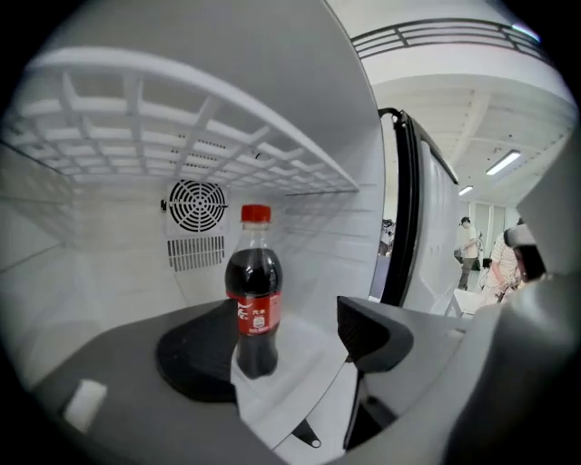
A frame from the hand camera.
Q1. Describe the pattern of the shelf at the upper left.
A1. The shelf has an open white grid pattern.

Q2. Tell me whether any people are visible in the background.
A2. Yes, there are people in the room in the background.

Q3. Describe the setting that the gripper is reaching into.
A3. The gripper is reaching into the white interior of an open refrigerator.

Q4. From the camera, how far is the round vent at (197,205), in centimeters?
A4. 16.5

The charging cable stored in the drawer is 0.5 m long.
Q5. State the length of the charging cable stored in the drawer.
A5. The charging cable is 0.5 m long.

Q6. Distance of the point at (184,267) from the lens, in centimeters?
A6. 17.1

